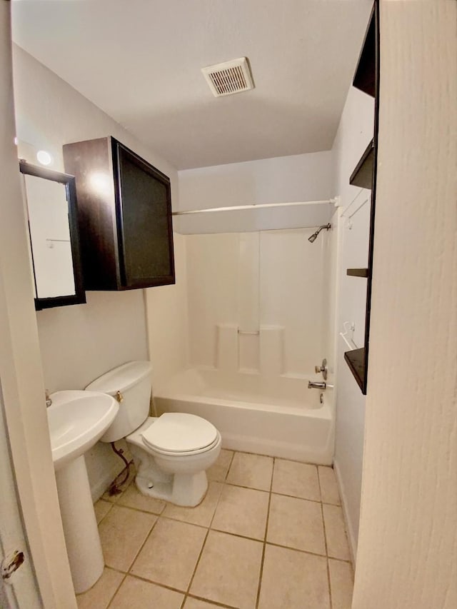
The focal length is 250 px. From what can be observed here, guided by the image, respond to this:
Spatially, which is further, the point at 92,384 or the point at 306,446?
the point at 306,446

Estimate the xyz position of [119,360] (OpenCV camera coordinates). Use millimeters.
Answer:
(-751, 384, 1715)

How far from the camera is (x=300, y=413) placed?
5.85ft

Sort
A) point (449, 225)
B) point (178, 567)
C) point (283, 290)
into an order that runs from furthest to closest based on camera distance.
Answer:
point (283, 290) → point (178, 567) → point (449, 225)

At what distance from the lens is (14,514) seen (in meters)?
0.47

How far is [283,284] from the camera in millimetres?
2391

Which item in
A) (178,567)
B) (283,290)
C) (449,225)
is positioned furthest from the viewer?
(283,290)

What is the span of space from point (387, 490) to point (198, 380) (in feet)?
7.48

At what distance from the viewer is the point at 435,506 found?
0.91 feet

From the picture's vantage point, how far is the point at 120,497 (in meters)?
1.55

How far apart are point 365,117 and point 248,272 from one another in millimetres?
1495

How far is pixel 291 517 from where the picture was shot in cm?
140

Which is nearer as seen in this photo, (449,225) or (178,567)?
(449,225)

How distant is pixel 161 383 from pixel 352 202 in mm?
1912

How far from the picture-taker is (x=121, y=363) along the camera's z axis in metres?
1.73

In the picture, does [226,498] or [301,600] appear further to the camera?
[226,498]

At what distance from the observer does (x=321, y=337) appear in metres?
2.34

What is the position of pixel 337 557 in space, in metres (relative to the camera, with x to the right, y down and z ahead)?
(0.53, 1.22, 1.21)

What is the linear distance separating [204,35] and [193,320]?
81.8 inches

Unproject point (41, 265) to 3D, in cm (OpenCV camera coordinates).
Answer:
(-84, -18, 112)

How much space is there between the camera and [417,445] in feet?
1.03

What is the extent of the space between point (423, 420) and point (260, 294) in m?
2.16

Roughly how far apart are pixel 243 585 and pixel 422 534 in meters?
1.27
